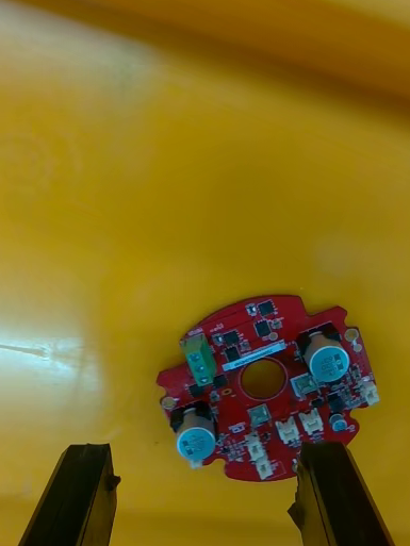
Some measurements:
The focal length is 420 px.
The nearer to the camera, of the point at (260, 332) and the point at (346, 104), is the point at (346, 104).
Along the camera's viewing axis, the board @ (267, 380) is 18.4 centimetres out.
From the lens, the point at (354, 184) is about 15.8 centimetres away.
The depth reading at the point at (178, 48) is 13.5 centimetres.
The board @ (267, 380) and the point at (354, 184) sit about 9.0 centimetres from each other.
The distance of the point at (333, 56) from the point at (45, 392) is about 17.6 centimetres.
